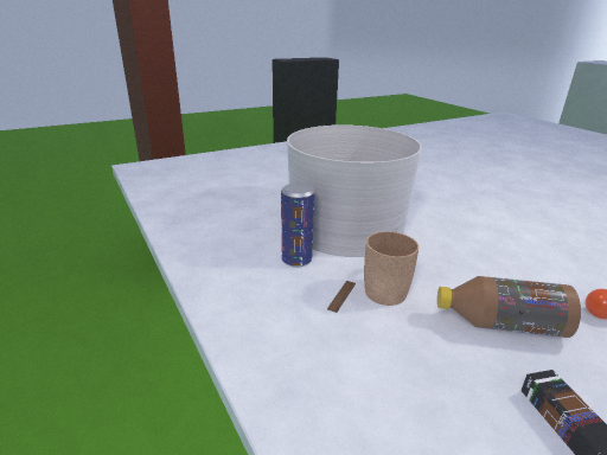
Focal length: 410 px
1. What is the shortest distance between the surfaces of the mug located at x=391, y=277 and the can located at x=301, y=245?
10.1 centimeters.
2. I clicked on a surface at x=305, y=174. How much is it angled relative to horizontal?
87°.
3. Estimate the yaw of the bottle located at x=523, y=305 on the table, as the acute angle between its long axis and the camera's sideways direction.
9°.
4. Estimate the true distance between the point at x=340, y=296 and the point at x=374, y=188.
18.1 centimeters.
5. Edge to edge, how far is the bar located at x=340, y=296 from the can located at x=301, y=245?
7.6 centimeters.
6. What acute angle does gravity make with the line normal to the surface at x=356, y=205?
87°.
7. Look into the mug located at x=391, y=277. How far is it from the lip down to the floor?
8.4 centimeters.
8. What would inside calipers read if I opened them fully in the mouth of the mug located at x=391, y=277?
7.0 centimeters.
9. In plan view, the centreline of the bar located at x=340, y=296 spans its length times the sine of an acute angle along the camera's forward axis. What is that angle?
64°.
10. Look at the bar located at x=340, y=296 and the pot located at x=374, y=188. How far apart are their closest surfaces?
7.7 centimeters.
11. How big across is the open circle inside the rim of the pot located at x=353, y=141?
23.3 centimeters.
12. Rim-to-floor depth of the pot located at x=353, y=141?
16.9 centimeters.
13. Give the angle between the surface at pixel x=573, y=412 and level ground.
1°.
